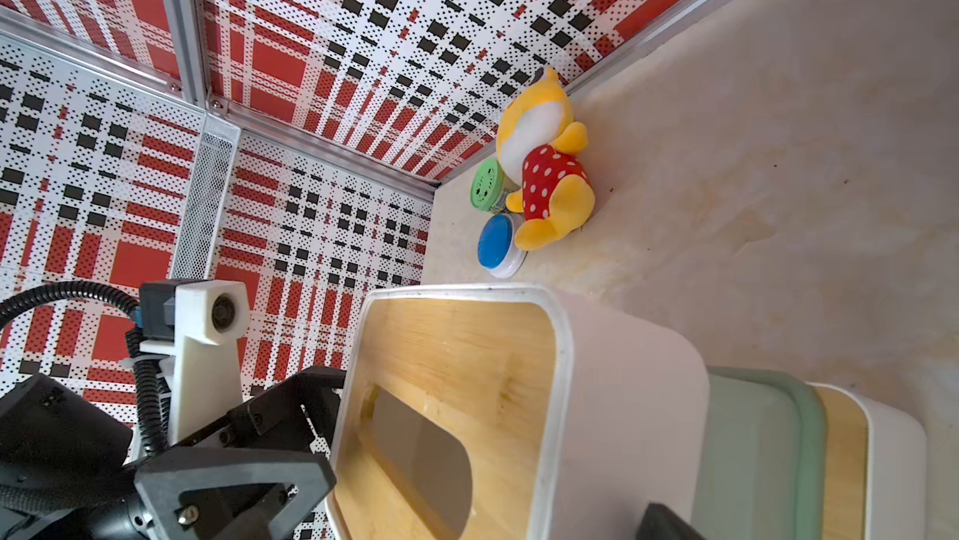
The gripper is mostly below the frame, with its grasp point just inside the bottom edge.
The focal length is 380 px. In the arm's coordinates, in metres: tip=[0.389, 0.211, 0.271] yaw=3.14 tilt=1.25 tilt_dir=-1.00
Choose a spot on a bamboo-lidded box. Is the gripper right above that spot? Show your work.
Bamboo-lidded box: at (522, 411)
Spot straight below the gripper: (484, 537)
Error right in the picture ≈ 0.019 m
Error up in the picture ≈ 0.027 m
Picture right, in the arm's axes = (cos(yaw), sin(yaw)) = (cos(3.14), sin(3.14)) = (-1.000, 0.002)
Picture up, in the arm's axes = (-sin(yaw), cos(yaw)) = (-0.002, -1.000)
Move = error right * picture right + error up * picture up = 0.019 * (-1.000, 0.002) + 0.027 * (-0.002, -1.000) = (-0.019, -0.027) m
Target = tip + move = (0.389, 0.211) + (-0.019, -0.027) = (0.370, 0.184) m
Length of the move = sqrt((-0.019)^2 + (-0.027)^2) = 0.033 m
Lined up (within 0.02 m)? 0.033 >= 0.02, so no
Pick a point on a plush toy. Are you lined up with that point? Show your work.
Plush toy: at (541, 136)
Spot straight below the gripper: (484, 537)
Error right in the picture ≈ -0.110 m, ignoring height (the point only appears right of the landing spot because of the viewpoint)
Error up in the picture ≈ 0.366 m
Picture right, in the arm's axes = (cos(yaw), sin(yaw)) = (cos(3.14), sin(3.14)) = (-1.000, 0.002)
Picture up, in the arm's axes = (-sin(yaw), cos(yaw)) = (-0.002, -1.000)
Move = error right * picture right + error up * picture up = -0.110 * (-1.000, 0.002) + 0.366 * (-0.002, -1.000) = (0.109, -0.366) m
Target = tip + move = (0.389, 0.211) + (0.109, -0.366) = (0.498, -0.155) m
Length of the move = sqrt(0.109^2 + (-0.366)^2) = 0.382 m
Lined up (within 0.02 m)? 0.382 >= 0.02, so no
